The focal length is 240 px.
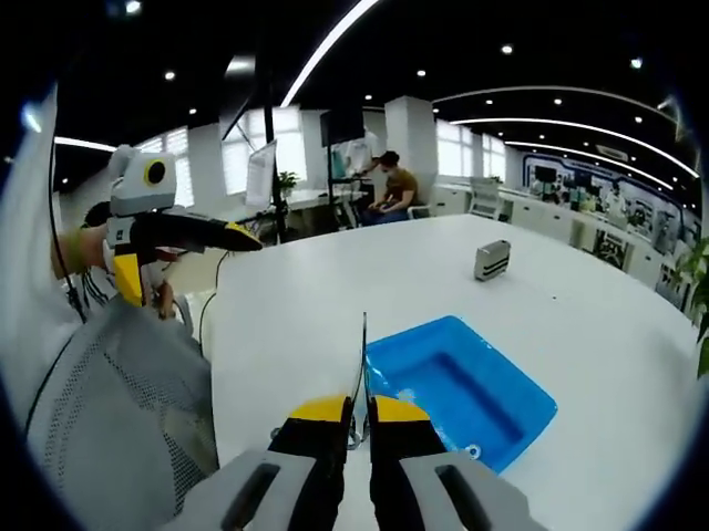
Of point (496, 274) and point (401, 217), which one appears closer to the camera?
point (496, 274)

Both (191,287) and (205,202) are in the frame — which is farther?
(205,202)

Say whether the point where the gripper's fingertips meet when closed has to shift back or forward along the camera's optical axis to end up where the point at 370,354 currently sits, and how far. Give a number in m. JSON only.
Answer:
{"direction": "forward", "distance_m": 0.093}

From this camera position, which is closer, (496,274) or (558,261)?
(496,274)

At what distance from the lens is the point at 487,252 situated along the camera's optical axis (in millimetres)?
404

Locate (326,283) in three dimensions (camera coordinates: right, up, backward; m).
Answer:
(-0.062, 0.000, -0.463)

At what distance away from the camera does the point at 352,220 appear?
2277 millimetres

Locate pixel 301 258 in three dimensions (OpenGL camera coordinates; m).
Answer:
(-0.147, 0.067, -0.603)

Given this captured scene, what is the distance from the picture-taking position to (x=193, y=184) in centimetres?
312.5

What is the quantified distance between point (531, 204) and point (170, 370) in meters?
2.90

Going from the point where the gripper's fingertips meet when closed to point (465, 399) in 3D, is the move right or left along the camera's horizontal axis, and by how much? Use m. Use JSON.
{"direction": "right", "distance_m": 0.108}

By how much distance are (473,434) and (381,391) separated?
10.2 centimetres

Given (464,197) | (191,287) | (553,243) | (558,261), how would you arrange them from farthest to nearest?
(464,197), (191,287), (553,243), (558,261)

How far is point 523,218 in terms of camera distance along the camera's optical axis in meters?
2.07

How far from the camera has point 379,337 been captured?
0.31 meters

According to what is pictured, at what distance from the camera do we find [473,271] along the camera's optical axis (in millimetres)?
477

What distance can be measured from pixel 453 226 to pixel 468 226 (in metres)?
0.07

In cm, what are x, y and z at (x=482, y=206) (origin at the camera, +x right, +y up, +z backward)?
(159.5, 99.3, -257.2)

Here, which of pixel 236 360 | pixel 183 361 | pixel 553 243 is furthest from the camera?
pixel 553 243

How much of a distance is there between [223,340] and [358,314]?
0.22 m

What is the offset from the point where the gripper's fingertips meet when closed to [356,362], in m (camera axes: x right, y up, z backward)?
(-0.006, -0.033, -0.145)

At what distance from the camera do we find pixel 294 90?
8.219 ft

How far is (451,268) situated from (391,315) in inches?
9.05

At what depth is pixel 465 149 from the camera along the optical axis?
477.9 centimetres

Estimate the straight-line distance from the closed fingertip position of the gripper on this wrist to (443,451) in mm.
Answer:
76

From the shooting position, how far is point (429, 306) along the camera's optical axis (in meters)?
0.37

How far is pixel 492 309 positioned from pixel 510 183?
7.42 m
